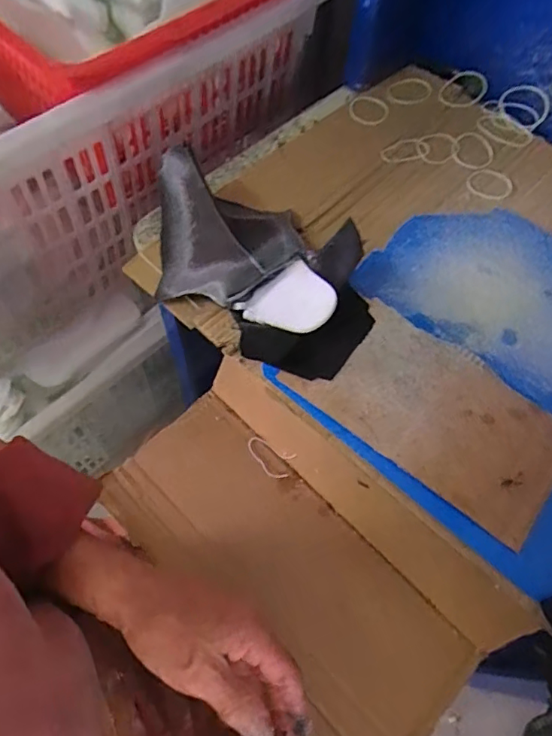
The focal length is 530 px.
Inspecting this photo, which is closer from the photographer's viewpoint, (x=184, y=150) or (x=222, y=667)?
(x=222, y=667)

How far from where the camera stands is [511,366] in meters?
0.489

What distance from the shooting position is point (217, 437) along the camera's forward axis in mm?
534

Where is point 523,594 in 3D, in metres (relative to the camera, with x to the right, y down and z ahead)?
(0.190, 0.174, 0.408)

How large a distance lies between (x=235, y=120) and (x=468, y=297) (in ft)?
1.376

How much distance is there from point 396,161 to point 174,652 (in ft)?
1.795

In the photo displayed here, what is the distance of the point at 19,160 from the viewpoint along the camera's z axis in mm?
520

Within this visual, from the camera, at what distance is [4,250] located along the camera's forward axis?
0.609 metres

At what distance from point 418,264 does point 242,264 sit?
18.2 cm

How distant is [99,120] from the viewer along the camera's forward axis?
517 mm

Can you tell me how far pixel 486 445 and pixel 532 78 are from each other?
1.499 ft

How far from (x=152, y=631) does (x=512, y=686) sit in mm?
639

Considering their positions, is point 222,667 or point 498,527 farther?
point 498,527

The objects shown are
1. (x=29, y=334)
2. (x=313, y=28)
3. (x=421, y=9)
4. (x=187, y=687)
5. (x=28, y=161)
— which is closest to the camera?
(x=187, y=687)

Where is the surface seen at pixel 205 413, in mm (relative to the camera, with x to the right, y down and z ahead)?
(-72, 47, 544)

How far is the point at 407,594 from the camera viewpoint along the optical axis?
0.474 metres

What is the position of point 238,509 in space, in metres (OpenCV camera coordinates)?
(-0.036, 0.134, 0.504)

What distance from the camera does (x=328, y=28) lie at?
70.9cm

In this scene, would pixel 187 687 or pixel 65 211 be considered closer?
pixel 187 687

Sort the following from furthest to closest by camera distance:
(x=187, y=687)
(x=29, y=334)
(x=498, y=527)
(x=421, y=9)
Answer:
(x=29, y=334)
(x=421, y=9)
(x=498, y=527)
(x=187, y=687)

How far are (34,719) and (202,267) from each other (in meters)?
0.385

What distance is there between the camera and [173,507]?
0.504 meters

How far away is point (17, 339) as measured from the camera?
76.2 centimetres
